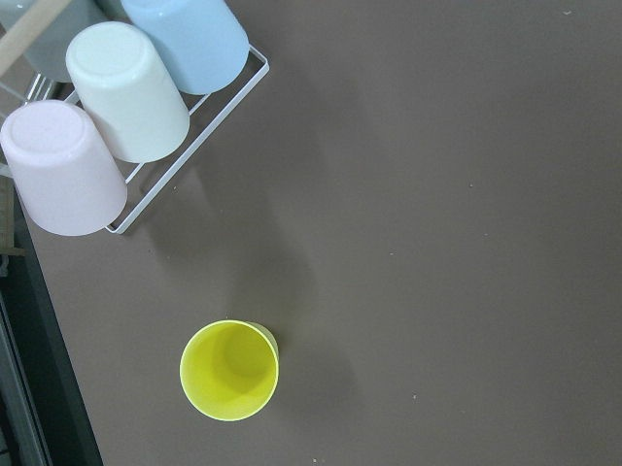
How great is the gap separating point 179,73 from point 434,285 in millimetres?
288

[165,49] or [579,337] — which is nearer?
[165,49]

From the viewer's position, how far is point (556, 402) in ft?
1.352

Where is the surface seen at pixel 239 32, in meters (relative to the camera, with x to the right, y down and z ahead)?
(-0.056, -0.159, 0.353)

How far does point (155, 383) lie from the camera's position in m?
0.431

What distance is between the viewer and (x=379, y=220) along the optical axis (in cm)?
43.4

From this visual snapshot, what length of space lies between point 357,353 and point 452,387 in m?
0.092

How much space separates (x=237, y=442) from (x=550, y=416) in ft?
0.948

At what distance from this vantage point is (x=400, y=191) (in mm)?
435

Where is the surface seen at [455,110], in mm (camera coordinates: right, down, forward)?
(140, -122, 439)

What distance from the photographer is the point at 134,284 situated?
1.443 feet

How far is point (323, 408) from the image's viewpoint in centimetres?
42.2

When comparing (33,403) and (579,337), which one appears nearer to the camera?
(579,337)

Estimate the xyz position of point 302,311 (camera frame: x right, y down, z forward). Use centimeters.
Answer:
(-0.8, 7.2, 43.0)

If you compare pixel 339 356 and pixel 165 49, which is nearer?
pixel 165 49

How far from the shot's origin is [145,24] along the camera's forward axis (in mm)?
302

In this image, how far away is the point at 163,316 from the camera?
43.6 cm

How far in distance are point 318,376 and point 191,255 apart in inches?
6.58

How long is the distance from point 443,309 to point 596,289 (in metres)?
0.142

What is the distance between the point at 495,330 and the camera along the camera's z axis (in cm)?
42.0

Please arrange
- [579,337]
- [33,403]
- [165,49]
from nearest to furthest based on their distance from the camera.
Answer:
[165,49]
[579,337]
[33,403]

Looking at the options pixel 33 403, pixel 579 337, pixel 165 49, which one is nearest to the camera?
pixel 165 49

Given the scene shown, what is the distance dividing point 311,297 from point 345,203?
96 millimetres
